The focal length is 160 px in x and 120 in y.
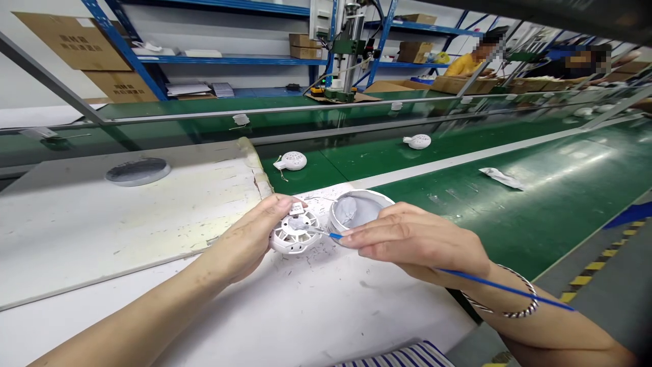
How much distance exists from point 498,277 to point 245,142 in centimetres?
57.0

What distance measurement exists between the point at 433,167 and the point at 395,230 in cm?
47.0

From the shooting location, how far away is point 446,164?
0.492 m

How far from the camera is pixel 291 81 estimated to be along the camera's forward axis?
2294mm

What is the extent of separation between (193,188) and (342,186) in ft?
1.041

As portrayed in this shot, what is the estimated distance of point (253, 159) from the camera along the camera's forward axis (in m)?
0.388

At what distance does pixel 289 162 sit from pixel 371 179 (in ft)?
0.700

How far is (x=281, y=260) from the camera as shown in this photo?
24.5cm

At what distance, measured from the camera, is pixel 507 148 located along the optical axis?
1.825 feet

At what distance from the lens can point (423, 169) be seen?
0.457m

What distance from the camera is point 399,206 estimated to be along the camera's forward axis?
14.0 centimetres

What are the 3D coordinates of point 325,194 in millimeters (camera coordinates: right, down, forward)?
(9, 31, 352)

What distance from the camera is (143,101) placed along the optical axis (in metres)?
1.523

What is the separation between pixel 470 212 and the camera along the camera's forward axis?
1.146 feet

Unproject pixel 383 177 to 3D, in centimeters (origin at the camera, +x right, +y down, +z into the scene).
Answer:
(16.4, -2.1, 41.9)

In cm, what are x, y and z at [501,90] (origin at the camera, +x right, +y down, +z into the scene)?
(156.1, -106.4, 137.5)

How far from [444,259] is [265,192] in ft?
0.943
